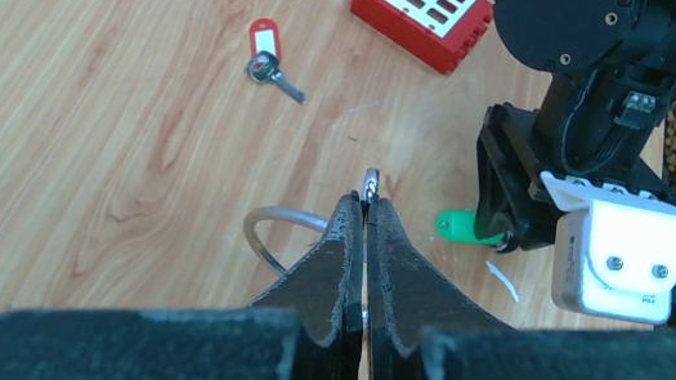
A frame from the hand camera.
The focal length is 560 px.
Suppose a robot labels objects in order along a horizontal pass, and the red block located at column 408, row 1 gets a later label than the red tag located at column 264, row 40. Did it start at the right or left? Left.
To put the red tag located at column 264, row 40 on the opposite side of the red block located at column 408, row 1 in the camera's view, should it be moved right or left? Right.
